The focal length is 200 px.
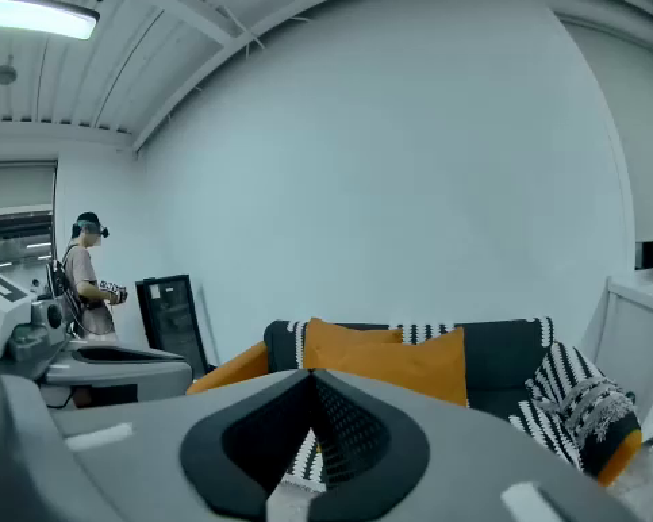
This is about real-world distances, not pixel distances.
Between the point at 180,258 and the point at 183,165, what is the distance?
85.6cm

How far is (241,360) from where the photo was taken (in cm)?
95.4

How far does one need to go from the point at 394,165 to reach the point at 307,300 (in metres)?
0.81

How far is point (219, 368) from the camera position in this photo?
886 millimetres

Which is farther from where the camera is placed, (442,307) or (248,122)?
(248,122)

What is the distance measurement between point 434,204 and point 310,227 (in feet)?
1.99

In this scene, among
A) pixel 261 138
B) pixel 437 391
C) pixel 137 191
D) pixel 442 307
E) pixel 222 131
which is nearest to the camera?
pixel 437 391

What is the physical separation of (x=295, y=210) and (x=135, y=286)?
157.6cm

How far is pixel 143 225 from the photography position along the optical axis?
187.6 centimetres

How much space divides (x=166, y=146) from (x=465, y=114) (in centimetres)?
250.4

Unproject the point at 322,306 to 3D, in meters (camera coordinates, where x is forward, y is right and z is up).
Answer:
(1.077, -0.021, -0.243)

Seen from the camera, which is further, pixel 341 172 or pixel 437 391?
pixel 341 172

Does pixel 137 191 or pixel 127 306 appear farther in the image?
pixel 137 191

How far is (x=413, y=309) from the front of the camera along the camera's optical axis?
2.899 ft

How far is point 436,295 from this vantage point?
838mm

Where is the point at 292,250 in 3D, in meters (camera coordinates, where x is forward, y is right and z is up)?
(1.126, -0.188, 0.058)

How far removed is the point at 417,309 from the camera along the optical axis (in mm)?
877

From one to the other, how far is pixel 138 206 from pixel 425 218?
9.203 ft

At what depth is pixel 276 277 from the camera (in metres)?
1.19

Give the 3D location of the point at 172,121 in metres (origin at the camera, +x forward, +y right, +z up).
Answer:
(1.604, -1.579, 1.501)

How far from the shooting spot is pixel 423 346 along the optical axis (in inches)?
22.72

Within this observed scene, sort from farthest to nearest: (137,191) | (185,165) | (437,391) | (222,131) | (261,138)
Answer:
(137,191)
(185,165)
(222,131)
(261,138)
(437,391)

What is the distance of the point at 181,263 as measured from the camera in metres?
1.65
